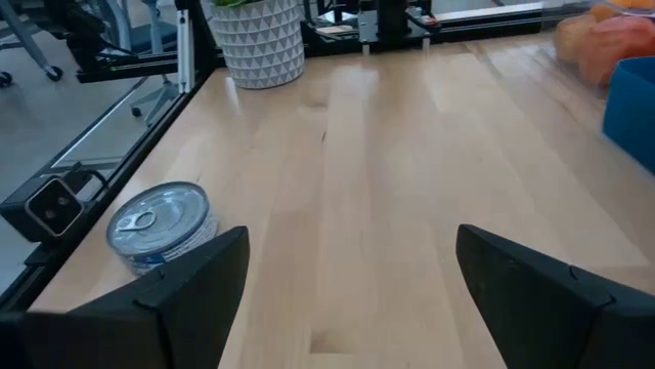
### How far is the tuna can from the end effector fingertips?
0.221 m

